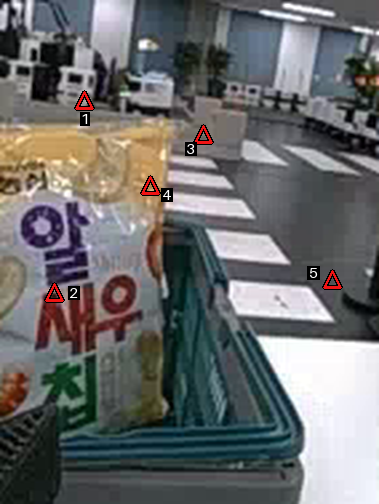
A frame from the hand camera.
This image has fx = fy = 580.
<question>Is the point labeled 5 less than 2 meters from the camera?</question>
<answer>No</answer>
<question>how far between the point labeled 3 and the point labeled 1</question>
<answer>Approx. 2.62 meters</answer>
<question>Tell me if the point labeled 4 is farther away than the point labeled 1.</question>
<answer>No</answer>
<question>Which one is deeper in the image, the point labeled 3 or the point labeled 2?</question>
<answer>The point labeled 3</answer>
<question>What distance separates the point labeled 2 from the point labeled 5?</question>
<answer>Approx. 2.96 meters</answer>
